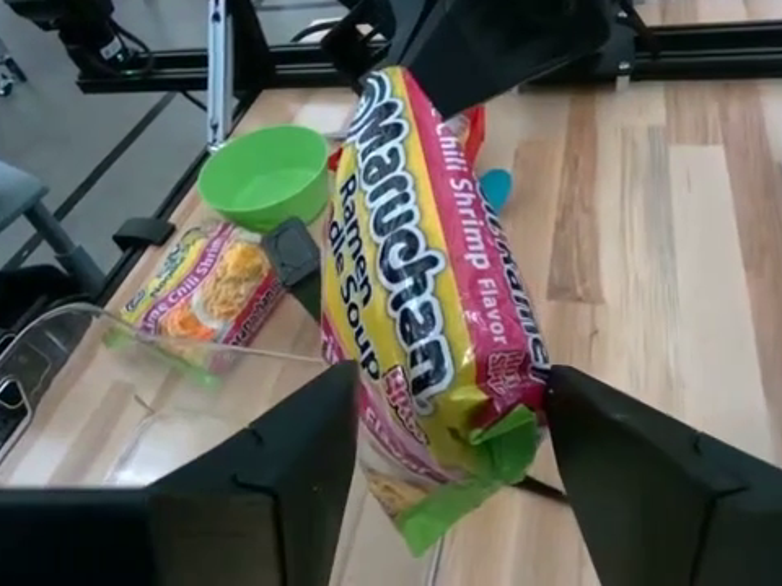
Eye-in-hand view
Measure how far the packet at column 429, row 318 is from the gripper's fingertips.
About 1.7 cm
